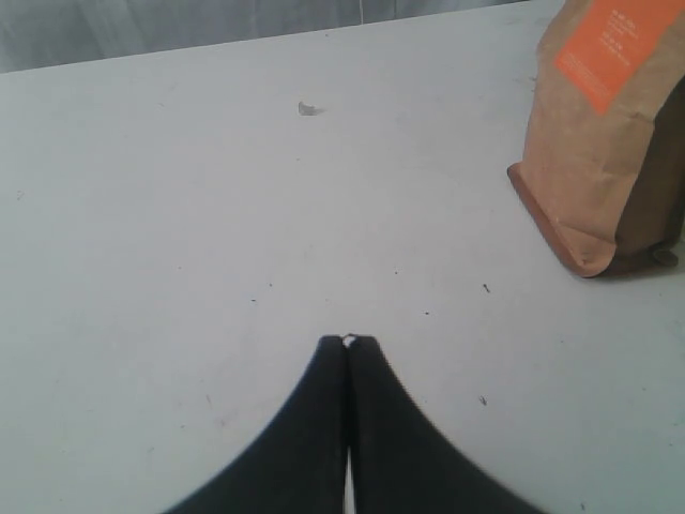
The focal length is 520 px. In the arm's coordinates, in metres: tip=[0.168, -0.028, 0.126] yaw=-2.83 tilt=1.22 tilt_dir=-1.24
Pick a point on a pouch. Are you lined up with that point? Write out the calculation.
Pouch: pixel (605, 139)
Going straight down, the gripper lands: below the image
Gap right in the image ≈ 0.131 m
Gap up in the image ≈ 0.169 m
Image right, in the arm's axes = (cos(yaw), sin(yaw)) = (cos(-2.83), sin(-2.83)) = (-0.952, -0.307)
Image up, in the arm's axes = (-sin(yaw), cos(yaw)) = (0.307, -0.952)
Move = gap right × image right + gap up × image up = 0.131 × (-0.952, -0.307) + 0.169 × (0.307, -0.952) = (-0.073, -0.201) m
Target = tip + move = (0.168, -0.028) + (-0.073, -0.201) = (0.095, -0.229) m
Distance to move = √((-0.073)² + (-0.201)²) = 0.214 m
Lined up (within 0.02 m)? 0.214 ≥ 0.02, so no
